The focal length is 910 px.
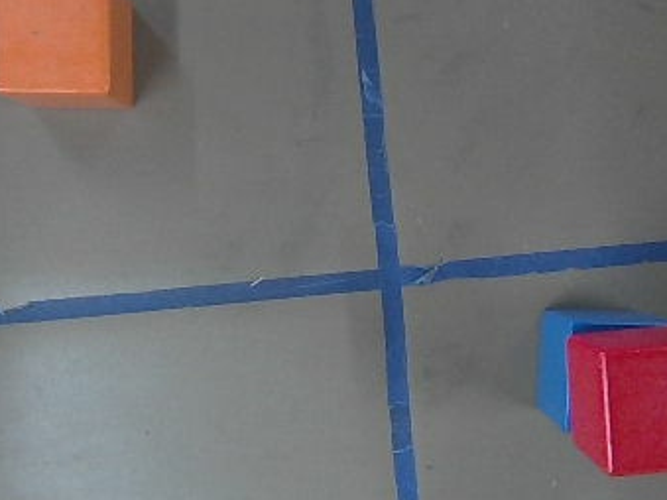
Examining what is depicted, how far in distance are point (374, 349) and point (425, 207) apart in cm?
7.2

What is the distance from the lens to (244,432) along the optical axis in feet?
1.44

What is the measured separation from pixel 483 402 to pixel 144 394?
164 millimetres

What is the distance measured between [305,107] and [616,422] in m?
0.20

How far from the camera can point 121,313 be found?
43.6cm

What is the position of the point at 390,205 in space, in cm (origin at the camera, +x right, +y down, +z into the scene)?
(2.7, -2.1, 43.5)

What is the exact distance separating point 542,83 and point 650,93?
51mm

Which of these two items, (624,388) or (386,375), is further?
(386,375)

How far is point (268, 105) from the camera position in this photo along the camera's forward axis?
0.43 meters

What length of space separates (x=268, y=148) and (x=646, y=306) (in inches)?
7.69

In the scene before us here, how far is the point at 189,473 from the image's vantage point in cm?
43.9

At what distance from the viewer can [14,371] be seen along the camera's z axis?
1.433ft

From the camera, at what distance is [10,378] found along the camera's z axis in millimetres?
437

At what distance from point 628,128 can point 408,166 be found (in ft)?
0.34

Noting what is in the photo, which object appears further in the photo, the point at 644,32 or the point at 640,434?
the point at 644,32

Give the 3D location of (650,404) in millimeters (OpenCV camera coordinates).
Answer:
(119, 58, 341)

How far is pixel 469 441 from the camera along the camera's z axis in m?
0.44

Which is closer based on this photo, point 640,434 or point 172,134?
point 640,434

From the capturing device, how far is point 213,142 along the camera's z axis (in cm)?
43.4

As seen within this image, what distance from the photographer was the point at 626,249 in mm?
436

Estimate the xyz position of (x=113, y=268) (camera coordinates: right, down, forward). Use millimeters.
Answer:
(-106, 9, 436)
